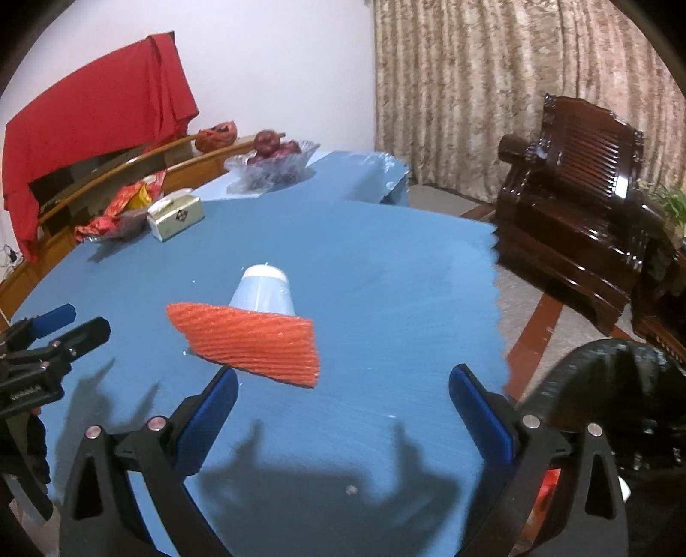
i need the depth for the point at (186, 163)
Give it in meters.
About 1.031 m.

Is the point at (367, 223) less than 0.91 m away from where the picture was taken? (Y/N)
Y

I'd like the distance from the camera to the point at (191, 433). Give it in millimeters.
The camera is 64 mm from the point at (191, 433).

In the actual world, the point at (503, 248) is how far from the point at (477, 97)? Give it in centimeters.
Best guess: 129.9 cm.

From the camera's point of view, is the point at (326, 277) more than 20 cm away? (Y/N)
Y

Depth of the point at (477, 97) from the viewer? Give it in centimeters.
Estimated at 136.8 cm.

